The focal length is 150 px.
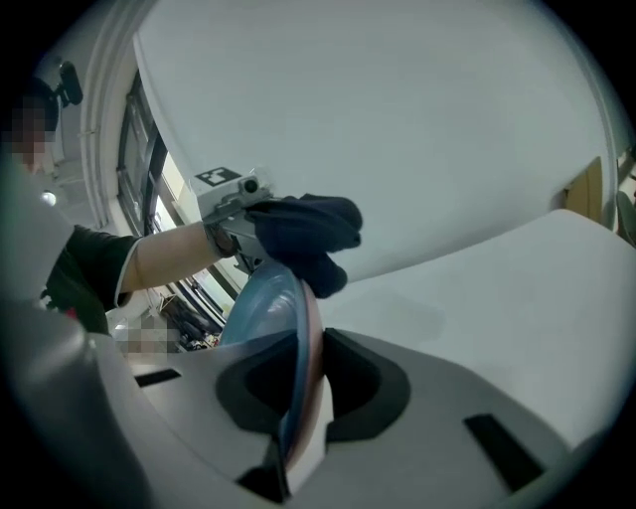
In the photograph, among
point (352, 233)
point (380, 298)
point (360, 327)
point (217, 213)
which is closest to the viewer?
point (352, 233)

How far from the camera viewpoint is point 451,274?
294 mm

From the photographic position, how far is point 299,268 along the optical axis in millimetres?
126

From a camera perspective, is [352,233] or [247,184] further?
[247,184]

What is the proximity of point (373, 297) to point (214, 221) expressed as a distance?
41.2 cm

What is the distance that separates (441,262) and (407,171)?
27.4cm

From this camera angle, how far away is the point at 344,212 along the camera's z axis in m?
0.120

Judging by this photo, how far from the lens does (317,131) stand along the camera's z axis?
37.4 cm

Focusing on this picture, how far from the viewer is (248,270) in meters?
0.202

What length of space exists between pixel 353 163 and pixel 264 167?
1.017 ft

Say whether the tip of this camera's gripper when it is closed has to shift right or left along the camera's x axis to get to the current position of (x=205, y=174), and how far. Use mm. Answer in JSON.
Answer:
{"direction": "left", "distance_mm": 158}

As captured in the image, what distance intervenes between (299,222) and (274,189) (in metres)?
0.473

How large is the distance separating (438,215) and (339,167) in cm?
34.3

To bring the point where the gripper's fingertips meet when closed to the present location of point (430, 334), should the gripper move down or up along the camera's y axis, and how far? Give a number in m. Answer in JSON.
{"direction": "down", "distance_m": 0.094}

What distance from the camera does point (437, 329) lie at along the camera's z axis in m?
0.224

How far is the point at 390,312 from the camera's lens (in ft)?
1.086

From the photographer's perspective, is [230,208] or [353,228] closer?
[353,228]

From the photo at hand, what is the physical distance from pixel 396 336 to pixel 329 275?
248 mm

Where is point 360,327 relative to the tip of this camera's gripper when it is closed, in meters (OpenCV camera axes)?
(0.104, 0.125, 0.240)

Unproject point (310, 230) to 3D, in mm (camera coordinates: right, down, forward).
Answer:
(-8, -20, 113)

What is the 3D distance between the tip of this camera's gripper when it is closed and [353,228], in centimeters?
8.3

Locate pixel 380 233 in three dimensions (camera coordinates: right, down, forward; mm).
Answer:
(197, -77, 478)

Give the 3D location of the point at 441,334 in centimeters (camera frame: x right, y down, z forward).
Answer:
(22.0, 14.3, 21.0)

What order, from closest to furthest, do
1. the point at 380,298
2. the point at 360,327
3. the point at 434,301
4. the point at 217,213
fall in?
the point at 217,213, the point at 434,301, the point at 360,327, the point at 380,298

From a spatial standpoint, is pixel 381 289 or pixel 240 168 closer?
pixel 381 289

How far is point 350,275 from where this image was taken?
59.4 centimetres

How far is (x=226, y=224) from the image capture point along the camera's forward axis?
151 millimetres
